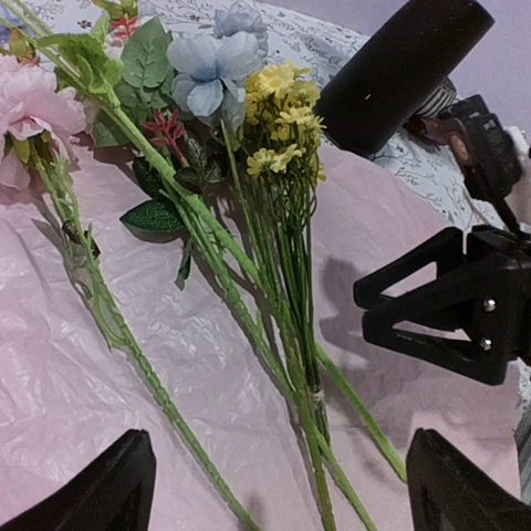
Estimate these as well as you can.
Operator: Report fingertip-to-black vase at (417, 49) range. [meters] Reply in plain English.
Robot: It's 0.348 meters.
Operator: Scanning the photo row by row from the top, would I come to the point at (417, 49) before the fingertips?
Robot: Yes.
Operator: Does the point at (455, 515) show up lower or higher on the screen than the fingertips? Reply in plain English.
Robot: The point at (455, 515) is lower in the photo.
